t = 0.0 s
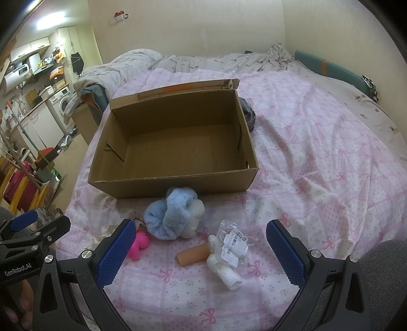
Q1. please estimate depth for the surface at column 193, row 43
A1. I'd say 1.192 m.

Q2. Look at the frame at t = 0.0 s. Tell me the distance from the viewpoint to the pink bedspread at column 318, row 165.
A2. 0.266 m from the camera.

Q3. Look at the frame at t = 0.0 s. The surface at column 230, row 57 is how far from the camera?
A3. Maybe 1.089 m.

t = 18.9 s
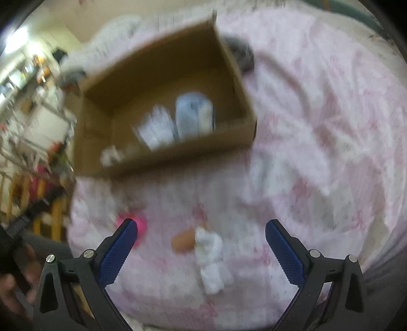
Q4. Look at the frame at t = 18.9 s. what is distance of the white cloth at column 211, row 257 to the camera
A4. Roughly 0.143 m.

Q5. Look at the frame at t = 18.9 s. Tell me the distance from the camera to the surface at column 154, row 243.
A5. Depth: 0.205 m.

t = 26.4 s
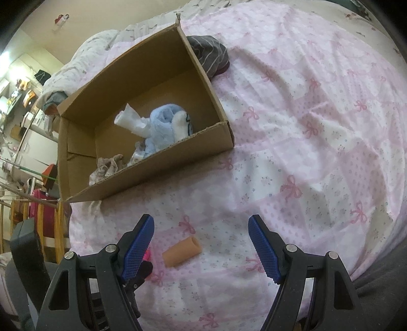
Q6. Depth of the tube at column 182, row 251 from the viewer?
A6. The depth is 0.171 m.

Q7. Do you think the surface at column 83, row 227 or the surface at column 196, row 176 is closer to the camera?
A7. The surface at column 196, row 176 is in front.

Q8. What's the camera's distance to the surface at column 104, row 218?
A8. Depth: 0.241 m.

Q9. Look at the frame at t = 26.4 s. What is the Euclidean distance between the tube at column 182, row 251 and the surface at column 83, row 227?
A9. Estimated: 0.257 m.

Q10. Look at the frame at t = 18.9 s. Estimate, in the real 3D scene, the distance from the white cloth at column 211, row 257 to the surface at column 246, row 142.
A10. Approximately 0.145 m.

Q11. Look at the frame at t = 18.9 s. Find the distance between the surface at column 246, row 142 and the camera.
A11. It's 0.196 m away.

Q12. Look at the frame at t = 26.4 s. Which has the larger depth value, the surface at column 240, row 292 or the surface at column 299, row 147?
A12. Farther: the surface at column 299, row 147

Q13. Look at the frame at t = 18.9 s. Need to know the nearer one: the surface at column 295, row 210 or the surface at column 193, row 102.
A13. It's the surface at column 295, row 210.

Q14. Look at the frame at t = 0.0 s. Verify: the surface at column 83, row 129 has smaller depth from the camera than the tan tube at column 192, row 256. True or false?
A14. False.

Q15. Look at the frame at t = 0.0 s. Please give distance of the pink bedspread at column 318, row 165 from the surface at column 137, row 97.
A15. approx 0.548 m

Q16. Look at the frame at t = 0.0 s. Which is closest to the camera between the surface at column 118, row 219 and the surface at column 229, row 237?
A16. It's the surface at column 229, row 237.

